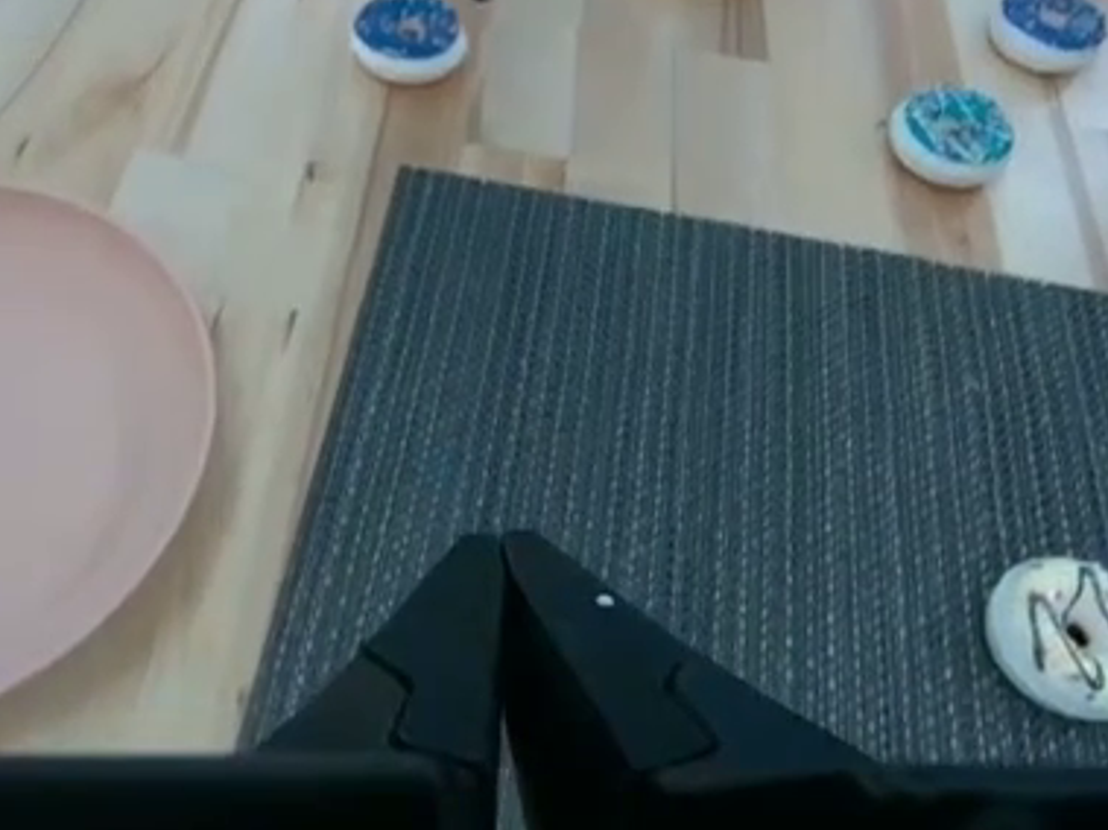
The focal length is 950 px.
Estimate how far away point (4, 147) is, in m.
0.380
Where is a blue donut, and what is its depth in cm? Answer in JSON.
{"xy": [407, 16], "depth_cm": 41.0}
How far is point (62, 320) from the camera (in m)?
0.330
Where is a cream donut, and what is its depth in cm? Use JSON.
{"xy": [1071, 626], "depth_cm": 27.8}
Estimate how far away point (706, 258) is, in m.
0.367
